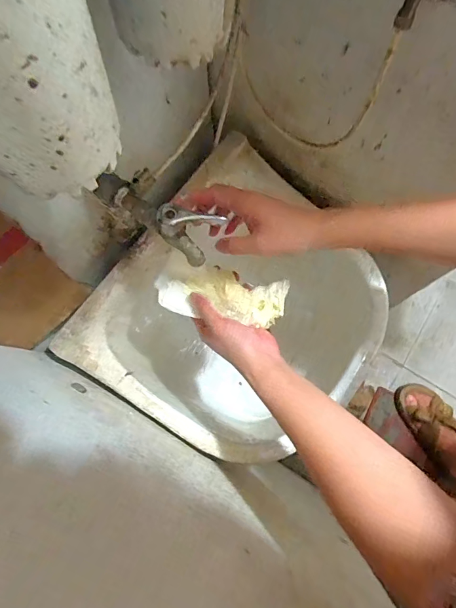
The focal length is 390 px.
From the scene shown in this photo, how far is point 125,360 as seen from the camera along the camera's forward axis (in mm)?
581

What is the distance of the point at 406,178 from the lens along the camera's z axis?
481 mm

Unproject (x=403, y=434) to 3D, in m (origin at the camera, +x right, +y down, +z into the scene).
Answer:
(0.450, 0.333, 0.985)

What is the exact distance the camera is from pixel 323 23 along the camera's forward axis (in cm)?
38.4

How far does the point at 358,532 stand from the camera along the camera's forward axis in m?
0.318

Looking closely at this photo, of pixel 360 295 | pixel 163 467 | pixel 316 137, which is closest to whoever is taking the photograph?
pixel 163 467

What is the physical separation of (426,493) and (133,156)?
1.679 feet

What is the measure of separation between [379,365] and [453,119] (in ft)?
2.623

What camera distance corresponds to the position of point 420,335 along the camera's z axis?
1.129 m

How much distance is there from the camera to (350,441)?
358 millimetres

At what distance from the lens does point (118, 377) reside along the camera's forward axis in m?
0.559

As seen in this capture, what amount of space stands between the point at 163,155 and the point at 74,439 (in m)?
0.392

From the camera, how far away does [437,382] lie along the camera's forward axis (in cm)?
106.0

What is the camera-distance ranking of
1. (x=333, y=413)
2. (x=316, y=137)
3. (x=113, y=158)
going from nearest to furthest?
(x=113, y=158)
(x=333, y=413)
(x=316, y=137)

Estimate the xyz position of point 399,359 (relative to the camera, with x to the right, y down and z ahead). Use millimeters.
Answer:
(481, 155, 1081)

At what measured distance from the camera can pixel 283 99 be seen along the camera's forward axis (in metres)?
0.502

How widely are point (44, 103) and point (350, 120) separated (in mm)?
395

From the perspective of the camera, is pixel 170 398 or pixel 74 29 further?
pixel 170 398

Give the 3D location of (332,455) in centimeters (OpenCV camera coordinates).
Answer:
(9.6, 14.0, 35.4)

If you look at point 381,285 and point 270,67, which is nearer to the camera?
point 270,67

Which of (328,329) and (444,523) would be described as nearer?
(444,523)

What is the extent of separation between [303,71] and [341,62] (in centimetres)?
5.5

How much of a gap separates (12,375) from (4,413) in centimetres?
9.6
